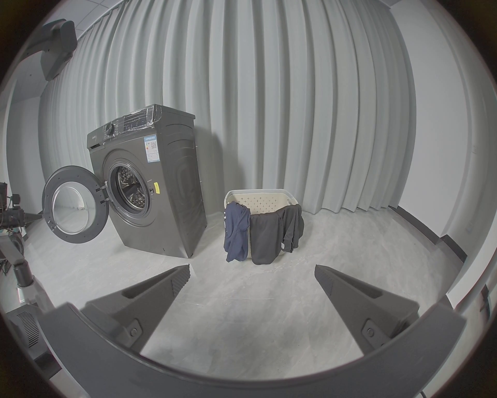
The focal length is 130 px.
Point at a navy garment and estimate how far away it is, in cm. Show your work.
Pixel: (237, 214)
Endpoints: (225, 231), (247, 232)
Size in the image = √((247 − 225)² + (232 − 231)²) = 22 px
True size ≈ 10.1 cm
Distance from the camera = focal length × true size ÷ size in the image = 130 × 10.1 ÷ 22 = 59.7 cm
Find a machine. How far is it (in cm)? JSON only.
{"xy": [142, 154], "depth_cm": 48.0}
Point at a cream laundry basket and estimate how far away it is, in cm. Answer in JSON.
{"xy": [261, 201], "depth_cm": 88.6}
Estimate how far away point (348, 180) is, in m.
1.079
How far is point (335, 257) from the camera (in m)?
0.737
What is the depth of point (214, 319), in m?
0.453
